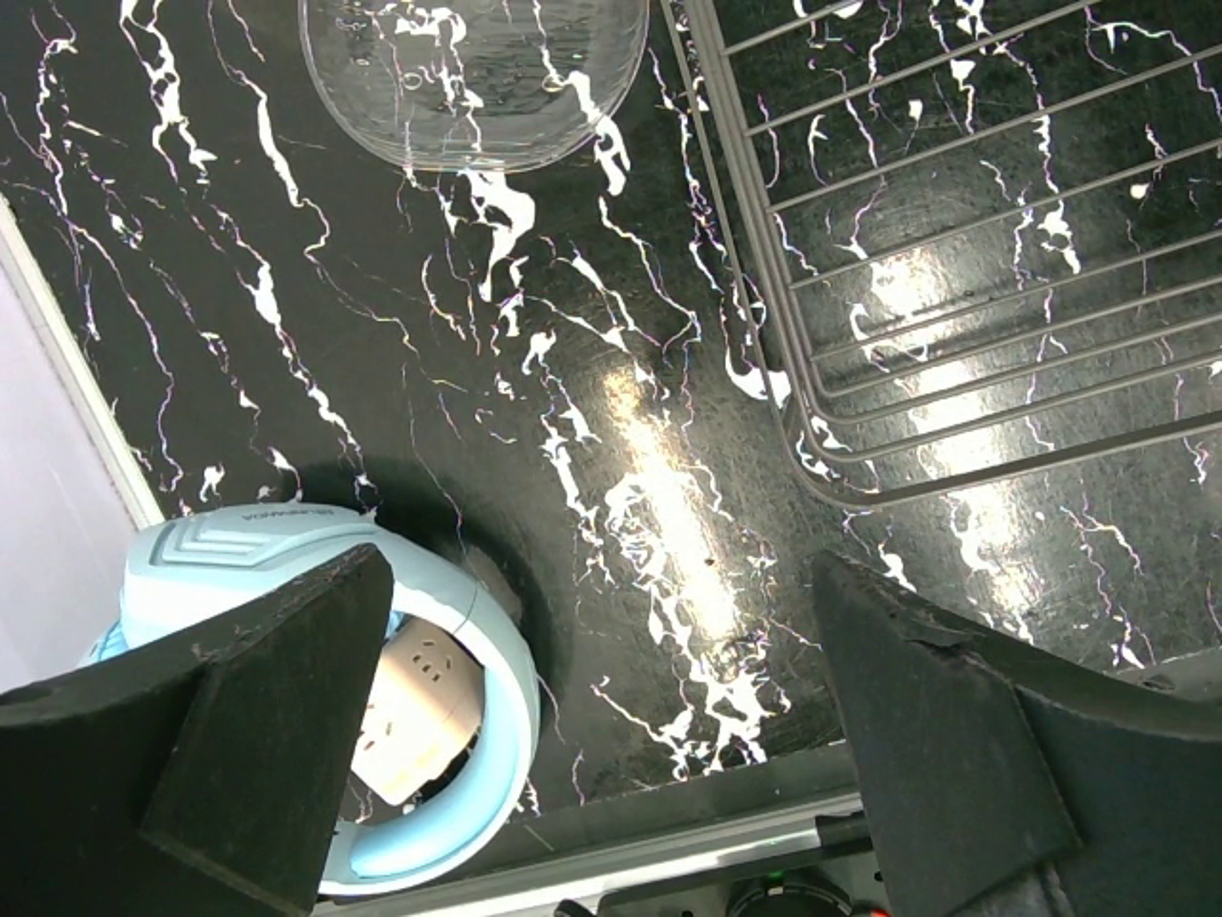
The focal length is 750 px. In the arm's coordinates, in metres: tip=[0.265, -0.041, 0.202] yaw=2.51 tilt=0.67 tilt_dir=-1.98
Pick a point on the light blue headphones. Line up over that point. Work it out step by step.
Light blue headphones: at (382, 725)
Going straight down, the gripper lands at: (681, 421)
Error right in the picture ≈ -0.124 m
Error up in the picture ≈ -0.133 m
Picture right, in the arm's axes = (cos(yaw), sin(yaw)) = (cos(2.51), sin(2.51)) = (-0.807, 0.590)
Picture up, in the arm's axes = (-sin(yaw), cos(yaw)) = (-0.590, -0.807)
Move = error right × picture right + error up × picture up = -0.124 × (-0.807, 0.590) + (-0.133) × (-0.590, -0.807) = (0.179, 0.034) m
New position = tip + move = (0.265, -0.041) + (0.179, 0.034) = (0.444, -0.007) m
Distance to move = √(0.179² + 0.034²) = 0.182 m
Lined up before moving (within 0.02 m)? 0.182 ≥ 0.02, so no
